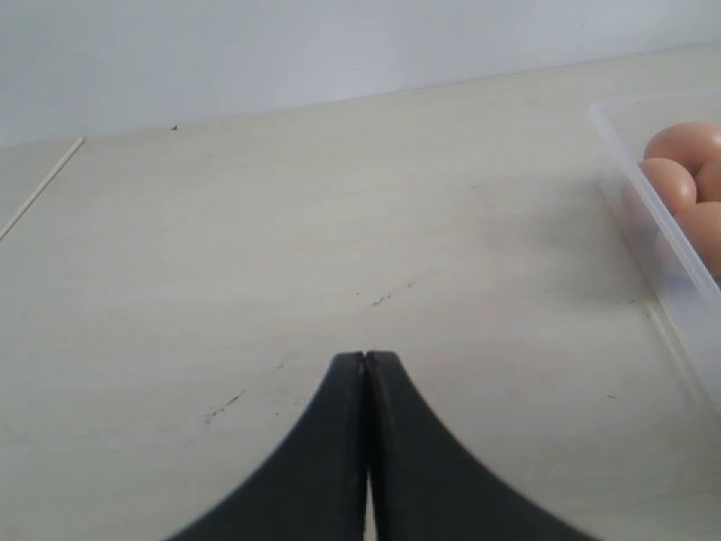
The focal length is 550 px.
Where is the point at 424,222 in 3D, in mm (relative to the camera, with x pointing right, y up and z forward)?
(52, 18, 437)

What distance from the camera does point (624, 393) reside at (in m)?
0.291

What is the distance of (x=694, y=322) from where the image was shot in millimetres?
302

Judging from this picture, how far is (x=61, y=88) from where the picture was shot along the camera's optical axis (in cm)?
64.9

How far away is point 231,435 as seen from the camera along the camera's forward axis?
0.998 feet

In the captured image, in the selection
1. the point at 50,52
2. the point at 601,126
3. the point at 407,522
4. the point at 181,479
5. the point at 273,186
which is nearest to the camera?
the point at 407,522

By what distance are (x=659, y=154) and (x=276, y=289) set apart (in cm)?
27.8

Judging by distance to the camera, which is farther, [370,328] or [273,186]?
[273,186]

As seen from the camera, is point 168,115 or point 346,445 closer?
point 346,445

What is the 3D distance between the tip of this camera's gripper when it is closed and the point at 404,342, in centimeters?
22.3

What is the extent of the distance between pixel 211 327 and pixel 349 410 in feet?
0.996

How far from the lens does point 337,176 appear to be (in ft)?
1.708

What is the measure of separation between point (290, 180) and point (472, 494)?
473 millimetres

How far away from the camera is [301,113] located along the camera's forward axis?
65.2 centimetres

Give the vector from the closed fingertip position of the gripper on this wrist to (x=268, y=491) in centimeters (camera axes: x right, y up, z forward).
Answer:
(-1.3, 0.2, -5.1)

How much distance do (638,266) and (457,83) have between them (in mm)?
355

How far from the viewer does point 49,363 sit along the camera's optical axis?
37.4 cm

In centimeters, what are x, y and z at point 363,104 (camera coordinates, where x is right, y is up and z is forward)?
(0.6, 16.5, 64.7)

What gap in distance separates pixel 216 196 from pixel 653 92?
0.447 meters

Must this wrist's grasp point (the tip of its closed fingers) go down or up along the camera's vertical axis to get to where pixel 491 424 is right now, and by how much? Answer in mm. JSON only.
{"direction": "down", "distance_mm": 60}

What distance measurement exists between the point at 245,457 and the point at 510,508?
25.3 centimetres

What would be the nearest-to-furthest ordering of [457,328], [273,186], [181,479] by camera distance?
[181,479]
[457,328]
[273,186]

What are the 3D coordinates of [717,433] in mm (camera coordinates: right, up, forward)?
(171, -89, 266)

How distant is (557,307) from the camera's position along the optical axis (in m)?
0.344

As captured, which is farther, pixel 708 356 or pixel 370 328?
pixel 370 328

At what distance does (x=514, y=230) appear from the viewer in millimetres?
411

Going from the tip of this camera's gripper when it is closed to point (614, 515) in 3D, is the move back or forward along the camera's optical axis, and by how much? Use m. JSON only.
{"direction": "forward", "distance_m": 0.122}
